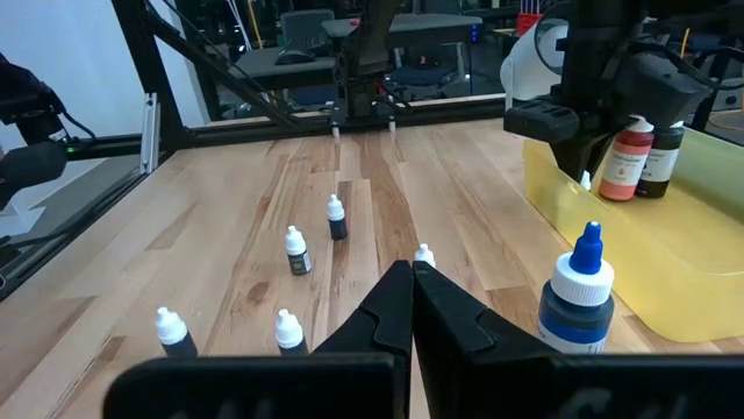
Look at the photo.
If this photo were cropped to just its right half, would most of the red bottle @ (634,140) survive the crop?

yes

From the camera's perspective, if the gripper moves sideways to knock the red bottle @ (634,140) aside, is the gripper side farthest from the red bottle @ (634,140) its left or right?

left

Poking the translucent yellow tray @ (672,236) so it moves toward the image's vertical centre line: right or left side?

right

